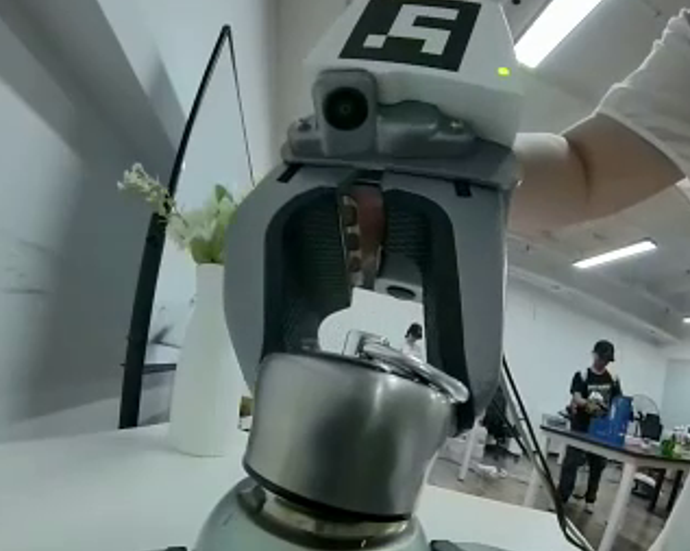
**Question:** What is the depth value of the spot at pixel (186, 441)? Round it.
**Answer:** ~13 in

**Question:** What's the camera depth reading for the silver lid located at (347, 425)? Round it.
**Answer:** ~3 in

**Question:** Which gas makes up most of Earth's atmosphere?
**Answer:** Nitrogen

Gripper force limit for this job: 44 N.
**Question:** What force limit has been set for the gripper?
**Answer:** 44 N

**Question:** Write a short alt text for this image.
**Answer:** A gripper holds a metallic lid above a white table in a bright workroom.

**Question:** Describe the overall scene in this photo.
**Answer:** A grey gripper with a black-and-white square marker on top is closed around a metallic lid with a loop handle. A white vase of pale flowers stands on the white table to the left. In the background is a bright room with ceiling lights, where a person in a black cap stands by a table.

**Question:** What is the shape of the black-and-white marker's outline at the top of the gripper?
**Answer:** The marker is a square, seen at a slant.

